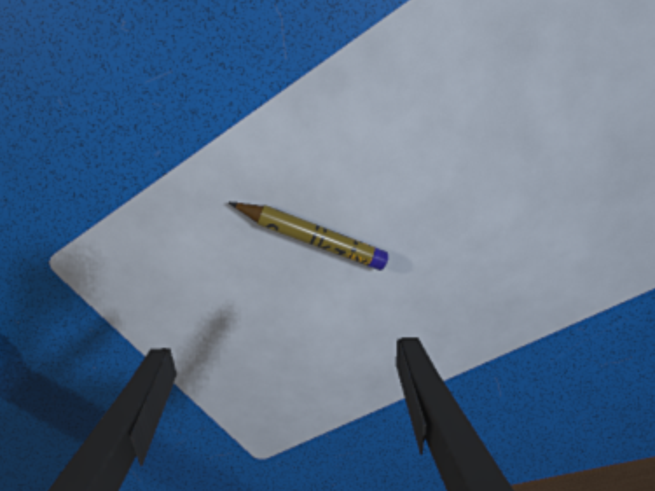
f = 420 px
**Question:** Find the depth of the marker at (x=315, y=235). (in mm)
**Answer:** approximately 290 mm

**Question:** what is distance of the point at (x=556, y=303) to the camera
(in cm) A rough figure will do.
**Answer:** approximately 34 cm

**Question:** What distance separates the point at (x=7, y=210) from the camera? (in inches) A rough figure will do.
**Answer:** approximately 11 in

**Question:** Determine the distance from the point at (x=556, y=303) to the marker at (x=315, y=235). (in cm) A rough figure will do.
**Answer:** approximately 20 cm

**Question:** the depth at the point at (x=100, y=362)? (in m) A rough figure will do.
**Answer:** approximately 0.36 m

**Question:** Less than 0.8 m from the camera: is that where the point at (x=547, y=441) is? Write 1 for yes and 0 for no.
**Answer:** 1

